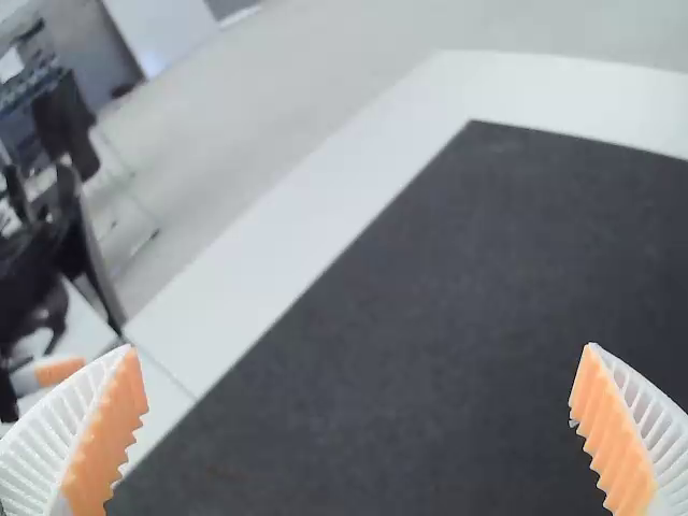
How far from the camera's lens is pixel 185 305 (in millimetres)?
717

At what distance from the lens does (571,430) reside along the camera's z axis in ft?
1.34

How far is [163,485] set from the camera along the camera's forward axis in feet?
1.66

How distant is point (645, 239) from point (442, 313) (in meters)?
0.22

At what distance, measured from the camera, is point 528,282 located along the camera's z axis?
1.754 feet

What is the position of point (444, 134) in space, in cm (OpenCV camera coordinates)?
(12.6, -18.6, 78.4)

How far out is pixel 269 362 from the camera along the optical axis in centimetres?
58.3

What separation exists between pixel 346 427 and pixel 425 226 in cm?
25.6

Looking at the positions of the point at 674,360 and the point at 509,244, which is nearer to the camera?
the point at 674,360

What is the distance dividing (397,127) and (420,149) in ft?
0.31

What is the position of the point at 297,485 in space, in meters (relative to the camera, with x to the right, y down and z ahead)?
(-0.046, 0.180, 0.467)

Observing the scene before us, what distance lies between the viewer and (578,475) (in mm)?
377

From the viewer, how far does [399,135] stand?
83.2 cm

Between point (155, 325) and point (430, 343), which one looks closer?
point (430, 343)

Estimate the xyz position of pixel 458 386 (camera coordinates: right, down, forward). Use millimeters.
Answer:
(89, 97, 482)

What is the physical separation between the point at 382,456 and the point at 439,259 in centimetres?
22.5

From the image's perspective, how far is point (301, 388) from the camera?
54.3 centimetres

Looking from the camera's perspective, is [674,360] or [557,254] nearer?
[674,360]

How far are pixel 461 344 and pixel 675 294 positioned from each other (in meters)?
0.21

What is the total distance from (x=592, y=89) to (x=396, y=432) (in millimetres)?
562

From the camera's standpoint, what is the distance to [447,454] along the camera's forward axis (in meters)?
0.44

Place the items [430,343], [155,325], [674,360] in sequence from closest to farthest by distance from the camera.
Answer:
[674,360]
[430,343]
[155,325]

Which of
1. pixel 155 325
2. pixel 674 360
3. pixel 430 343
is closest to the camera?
pixel 674 360
